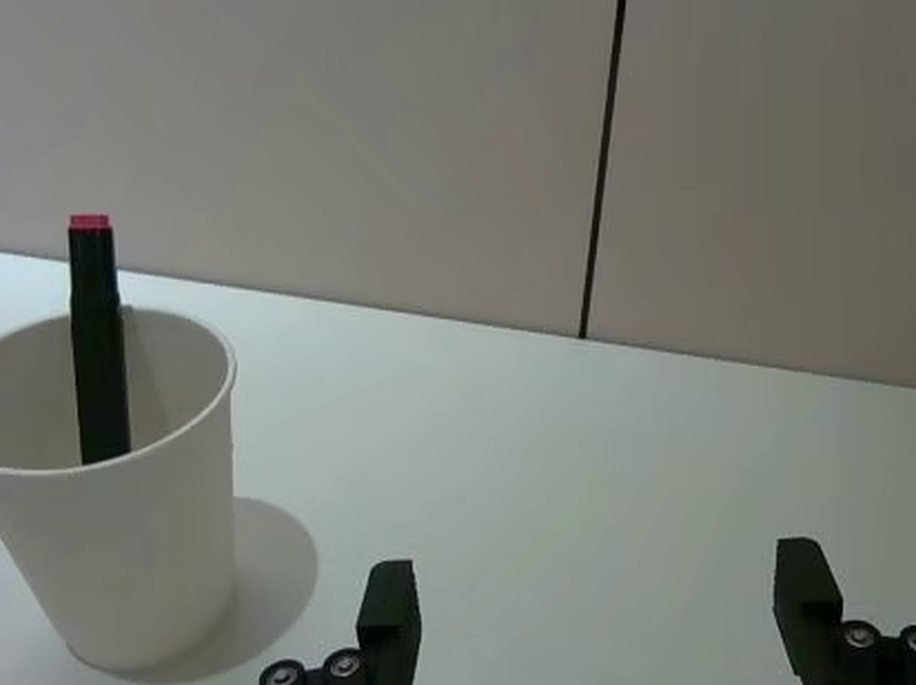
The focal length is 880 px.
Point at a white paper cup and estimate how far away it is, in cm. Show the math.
Position in the image: (120, 542)
Edges: (8, 548), (229, 403)
Size in pixels = √((229 - 8)² + (548 - 403)²) = 264 px
True size ≈ 8.0 cm
Distance = focal length × true size / size in pixels = 880 × 8.0 / 264 = 26.7 cm
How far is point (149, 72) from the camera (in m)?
0.468
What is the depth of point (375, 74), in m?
0.452
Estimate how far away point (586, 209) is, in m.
0.478
